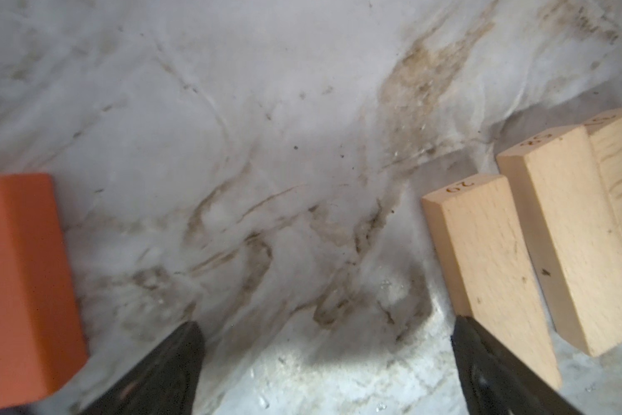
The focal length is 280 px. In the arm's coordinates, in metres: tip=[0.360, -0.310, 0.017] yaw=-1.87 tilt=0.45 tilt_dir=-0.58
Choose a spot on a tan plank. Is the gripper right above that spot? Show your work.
Tan plank: pixel (473, 224)
Going straight down, the gripper lands at: (323, 325)
Gap right in the image: about 0.047 m
Gap up in the image: about 0.037 m
Image right, in the arm's axes = (cos(yaw), sin(yaw)) = (cos(-1.87), sin(-1.87)) = (-0.295, -0.956)
Image up, in the arm's axes = (-sin(yaw), cos(yaw)) = (0.956, -0.295)
Move = gap right * image right + gap up * image up = 0.047 * (-0.295, -0.956) + 0.037 * (0.956, -0.295) = (0.022, -0.056) m
Goal = tip + move = (0.360, -0.310) + (0.022, -0.056) = (0.382, -0.366) m
Distance to move = sqrt(0.022^2 + (-0.056)^2) = 0.060 m
Lined up (within 0.02 m)? 0.060 >= 0.02, so no
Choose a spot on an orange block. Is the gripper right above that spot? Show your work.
Orange block: pixel (9, 346)
Going straight down, the gripper lands at: (323, 325)
Gap right in the image: about -0.088 m
Gap up in the image: about 0.008 m (measured in the arm's xy plane; from this camera angle, the point appears below the landing spot)
Image right, in the arm's axes = (cos(yaw), sin(yaw)) = (cos(-1.87), sin(-1.87)) = (-0.295, -0.956)
Image up, in the arm's axes = (-sin(yaw), cos(yaw)) = (0.956, -0.295)
Move = gap right * image right + gap up * image up = -0.088 * (-0.295, -0.956) + 0.008 * (0.956, -0.295) = (0.034, 0.082) m
Goal = tip + move = (0.360, -0.310) + (0.034, 0.082) = (0.394, -0.228) m
Distance to move = sqrt(0.034^2 + 0.082^2) = 0.089 m
Lined up (within 0.02 m)? 0.089 >= 0.02, so no
